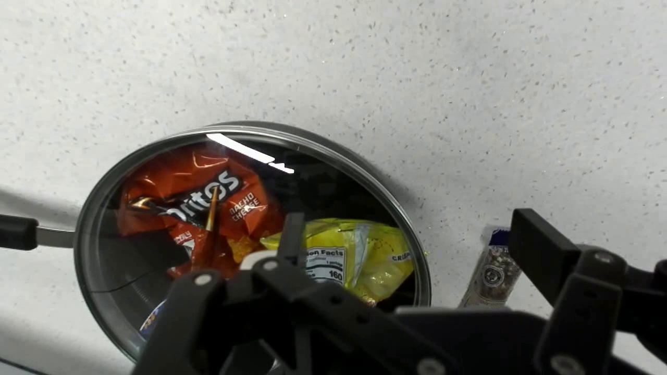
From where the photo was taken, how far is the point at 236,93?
298 mm

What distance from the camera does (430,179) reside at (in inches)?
12.55

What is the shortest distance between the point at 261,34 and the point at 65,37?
0.150 m

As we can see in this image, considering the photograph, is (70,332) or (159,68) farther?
(70,332)

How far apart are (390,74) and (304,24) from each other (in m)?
0.072

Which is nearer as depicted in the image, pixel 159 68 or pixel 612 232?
pixel 159 68

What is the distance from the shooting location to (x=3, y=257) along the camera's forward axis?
38.5 cm

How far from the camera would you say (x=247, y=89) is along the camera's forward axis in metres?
0.296

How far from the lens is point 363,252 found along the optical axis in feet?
0.901

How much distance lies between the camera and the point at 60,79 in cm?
30.2

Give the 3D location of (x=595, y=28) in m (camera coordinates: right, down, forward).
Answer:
(0.178, -0.107, 0.262)

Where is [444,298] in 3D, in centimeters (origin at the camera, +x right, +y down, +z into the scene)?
(10.5, 11.2, 37.1)

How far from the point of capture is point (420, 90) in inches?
11.34

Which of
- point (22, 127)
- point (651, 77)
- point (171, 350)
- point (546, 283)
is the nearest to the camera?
point (171, 350)

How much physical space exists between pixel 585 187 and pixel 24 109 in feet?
1.534

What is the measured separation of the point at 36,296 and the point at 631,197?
58.0 cm

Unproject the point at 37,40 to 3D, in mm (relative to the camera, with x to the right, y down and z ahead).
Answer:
(-228, -108, 290)

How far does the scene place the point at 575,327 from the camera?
0.255 feet

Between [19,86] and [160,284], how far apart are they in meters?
0.203

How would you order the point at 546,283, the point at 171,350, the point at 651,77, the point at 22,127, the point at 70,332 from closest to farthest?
the point at 171,350, the point at 546,283, the point at 651,77, the point at 22,127, the point at 70,332

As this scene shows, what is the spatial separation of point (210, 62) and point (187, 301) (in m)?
0.235

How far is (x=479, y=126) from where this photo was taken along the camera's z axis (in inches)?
11.67

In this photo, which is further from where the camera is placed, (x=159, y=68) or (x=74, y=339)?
(x=74, y=339)
